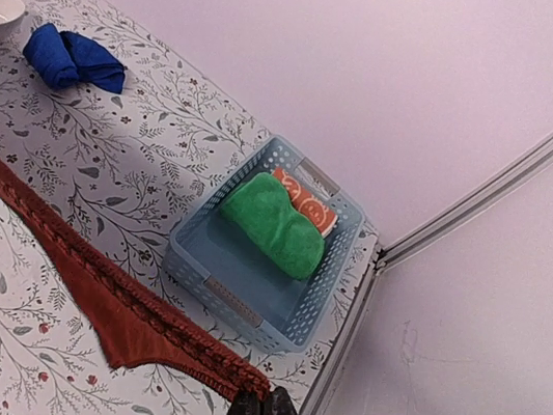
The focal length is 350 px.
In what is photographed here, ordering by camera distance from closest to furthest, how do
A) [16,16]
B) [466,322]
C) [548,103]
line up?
[466,322]
[548,103]
[16,16]

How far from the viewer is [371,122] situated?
0.60 metres

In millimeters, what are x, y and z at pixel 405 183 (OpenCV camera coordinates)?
(241, -46, 632)

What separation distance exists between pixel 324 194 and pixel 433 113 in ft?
0.76

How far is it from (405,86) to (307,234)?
0.959ft

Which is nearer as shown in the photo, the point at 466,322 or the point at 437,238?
the point at 466,322

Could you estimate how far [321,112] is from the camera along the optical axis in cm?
63.4

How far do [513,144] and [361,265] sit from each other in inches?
13.79

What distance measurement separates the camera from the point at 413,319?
1.653ft

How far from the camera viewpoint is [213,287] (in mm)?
381

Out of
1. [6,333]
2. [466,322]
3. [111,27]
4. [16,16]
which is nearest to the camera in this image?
[6,333]

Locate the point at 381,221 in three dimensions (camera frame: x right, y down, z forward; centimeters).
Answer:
(21.4, 2.8, 70.1)

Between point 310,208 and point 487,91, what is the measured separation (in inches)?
13.65

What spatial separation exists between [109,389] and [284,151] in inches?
17.24

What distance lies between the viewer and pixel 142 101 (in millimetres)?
577

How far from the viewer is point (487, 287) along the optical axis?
40.5 centimetres

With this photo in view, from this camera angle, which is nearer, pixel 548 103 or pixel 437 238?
pixel 548 103

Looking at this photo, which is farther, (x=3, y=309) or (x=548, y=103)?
(x=548, y=103)

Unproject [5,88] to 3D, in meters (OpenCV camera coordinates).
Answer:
(-0.440, -0.201, 0.439)

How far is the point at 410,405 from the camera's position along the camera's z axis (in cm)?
35.9

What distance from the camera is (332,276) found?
49.6cm

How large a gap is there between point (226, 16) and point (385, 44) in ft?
0.99

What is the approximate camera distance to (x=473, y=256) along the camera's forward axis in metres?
0.48
